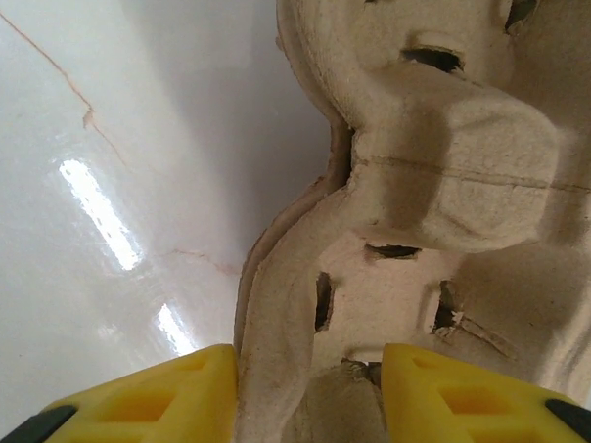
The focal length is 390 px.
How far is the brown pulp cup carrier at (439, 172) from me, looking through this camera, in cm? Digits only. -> 8.5
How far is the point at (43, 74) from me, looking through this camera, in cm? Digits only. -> 11.8
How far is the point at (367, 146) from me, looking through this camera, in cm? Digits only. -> 8.3
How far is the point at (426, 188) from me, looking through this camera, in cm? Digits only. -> 8.7
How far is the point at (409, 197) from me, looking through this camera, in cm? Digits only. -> 8.8
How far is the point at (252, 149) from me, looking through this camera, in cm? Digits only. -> 13.5
